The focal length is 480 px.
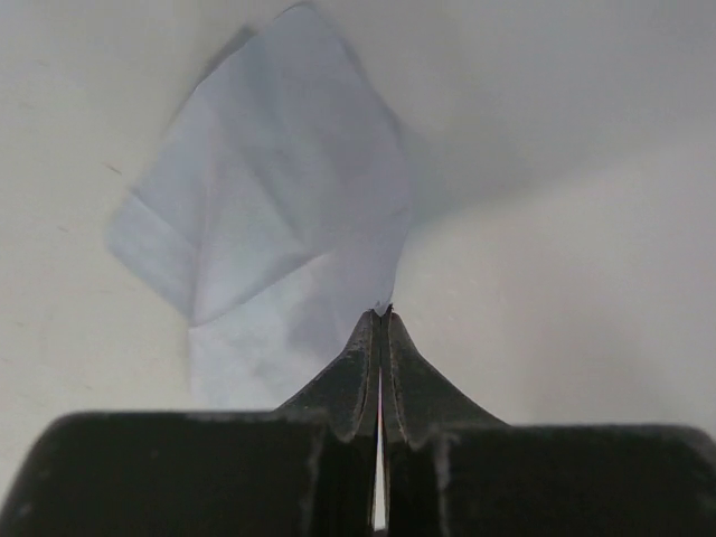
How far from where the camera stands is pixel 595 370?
0.186 m

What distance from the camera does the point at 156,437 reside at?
33 millimetres

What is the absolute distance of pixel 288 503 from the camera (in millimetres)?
30

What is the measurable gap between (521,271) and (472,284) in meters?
0.019

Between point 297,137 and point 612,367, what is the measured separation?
14.9 centimetres

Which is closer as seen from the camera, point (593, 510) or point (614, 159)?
point (593, 510)

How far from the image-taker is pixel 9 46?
178 mm

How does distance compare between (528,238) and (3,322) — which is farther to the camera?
(3,322)

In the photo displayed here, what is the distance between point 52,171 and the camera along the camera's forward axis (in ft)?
0.643

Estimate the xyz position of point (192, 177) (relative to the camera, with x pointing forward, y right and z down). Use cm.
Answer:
(18.5, -6.2, -3.4)

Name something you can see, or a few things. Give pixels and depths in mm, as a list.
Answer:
- blue-grey cloth [265,224]: 187 mm

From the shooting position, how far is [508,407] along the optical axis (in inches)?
7.91

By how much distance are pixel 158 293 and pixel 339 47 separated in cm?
12.6

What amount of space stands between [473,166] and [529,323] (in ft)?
0.216

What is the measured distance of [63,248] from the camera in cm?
21.0

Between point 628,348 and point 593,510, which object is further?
point 628,348

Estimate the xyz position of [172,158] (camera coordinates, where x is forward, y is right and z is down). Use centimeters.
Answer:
(18.3, -6.9, -4.1)

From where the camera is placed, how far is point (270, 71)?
163mm
